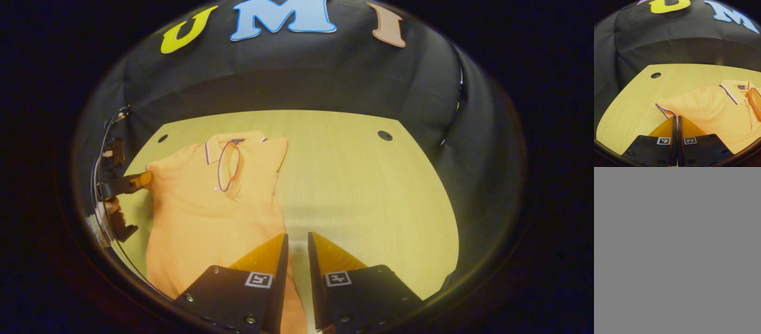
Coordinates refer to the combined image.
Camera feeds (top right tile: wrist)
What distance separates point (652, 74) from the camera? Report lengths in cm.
39.3
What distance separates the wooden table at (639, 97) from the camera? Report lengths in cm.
25.3
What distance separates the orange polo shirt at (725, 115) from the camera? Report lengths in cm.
15.3
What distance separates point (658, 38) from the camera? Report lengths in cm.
40.0
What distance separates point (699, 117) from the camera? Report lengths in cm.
16.6
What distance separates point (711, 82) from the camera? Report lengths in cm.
28.3
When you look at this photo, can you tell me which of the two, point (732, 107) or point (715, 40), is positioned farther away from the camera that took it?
point (715, 40)
